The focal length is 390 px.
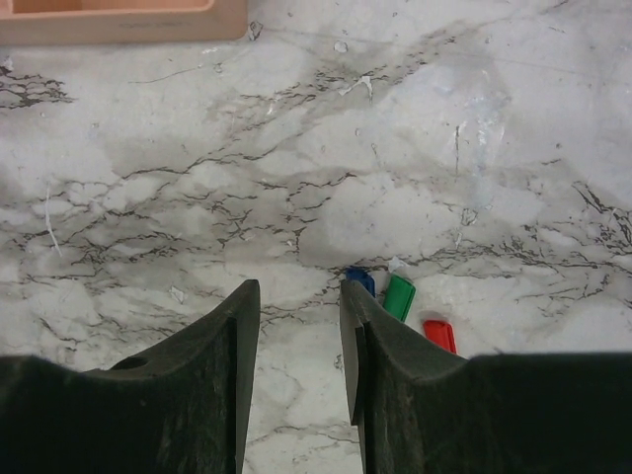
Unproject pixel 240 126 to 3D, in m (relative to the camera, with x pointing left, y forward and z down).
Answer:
(0.039, 0.194, -0.056)

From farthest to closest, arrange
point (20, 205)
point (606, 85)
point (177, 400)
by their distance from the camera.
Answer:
point (20, 205), point (606, 85), point (177, 400)

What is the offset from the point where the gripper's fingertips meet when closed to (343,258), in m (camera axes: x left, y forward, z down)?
(-0.020, 0.055, -0.008)

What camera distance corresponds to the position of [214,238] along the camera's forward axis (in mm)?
210

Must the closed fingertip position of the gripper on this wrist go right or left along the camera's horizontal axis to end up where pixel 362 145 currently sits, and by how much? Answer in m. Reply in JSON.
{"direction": "right", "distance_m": 0.029}

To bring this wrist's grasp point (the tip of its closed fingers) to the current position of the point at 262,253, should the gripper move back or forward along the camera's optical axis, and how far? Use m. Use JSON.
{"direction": "forward", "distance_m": 0.060}

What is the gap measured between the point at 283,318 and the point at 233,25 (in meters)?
0.147

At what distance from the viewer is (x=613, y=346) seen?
7.86 inches

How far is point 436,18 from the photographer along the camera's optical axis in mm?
173

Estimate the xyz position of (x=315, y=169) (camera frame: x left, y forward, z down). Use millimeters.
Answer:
(1, 195, -35)

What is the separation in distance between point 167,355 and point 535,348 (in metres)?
0.197

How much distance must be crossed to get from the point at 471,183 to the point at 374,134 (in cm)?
5.3

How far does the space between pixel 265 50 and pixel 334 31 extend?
3.4 centimetres

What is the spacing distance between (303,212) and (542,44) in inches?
5.24

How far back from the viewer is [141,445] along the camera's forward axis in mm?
52

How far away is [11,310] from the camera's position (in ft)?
0.773

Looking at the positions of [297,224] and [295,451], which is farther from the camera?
[295,451]

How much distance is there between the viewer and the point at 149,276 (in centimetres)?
22.0

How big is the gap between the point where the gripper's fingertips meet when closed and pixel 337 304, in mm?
67

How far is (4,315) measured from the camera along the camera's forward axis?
0.778ft

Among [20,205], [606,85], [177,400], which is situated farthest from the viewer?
[20,205]

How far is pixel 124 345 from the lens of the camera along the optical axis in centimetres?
23.3

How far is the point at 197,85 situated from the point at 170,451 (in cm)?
17.4

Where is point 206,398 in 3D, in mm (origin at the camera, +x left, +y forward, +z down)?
(20, 71, 29)

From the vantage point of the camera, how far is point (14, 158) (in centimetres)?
21.1

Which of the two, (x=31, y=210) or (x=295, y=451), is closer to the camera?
(x=31, y=210)

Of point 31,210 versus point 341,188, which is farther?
point 31,210
